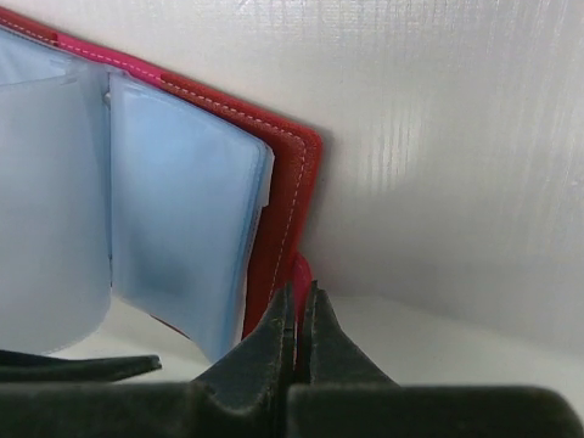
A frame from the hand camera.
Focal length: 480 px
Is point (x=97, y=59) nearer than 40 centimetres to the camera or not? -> Yes.
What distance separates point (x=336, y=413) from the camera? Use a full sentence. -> The depth of point (x=336, y=413) is 3.2 centimetres.
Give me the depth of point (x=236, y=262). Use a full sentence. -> Along the camera's viewing axis, point (x=236, y=262) is 15.8 centimetres out.
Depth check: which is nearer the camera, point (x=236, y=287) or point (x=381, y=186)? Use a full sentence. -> Between point (x=236, y=287) and point (x=381, y=186), the one more in the foreground is point (x=381, y=186).
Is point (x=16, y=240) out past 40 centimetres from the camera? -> No.
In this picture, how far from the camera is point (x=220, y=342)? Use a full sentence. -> By my estimate, point (x=220, y=342) is 17.7 centimetres from the camera.
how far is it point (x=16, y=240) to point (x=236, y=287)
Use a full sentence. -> Point (x=16, y=240) and point (x=236, y=287) sit about 7.6 centimetres from each other.
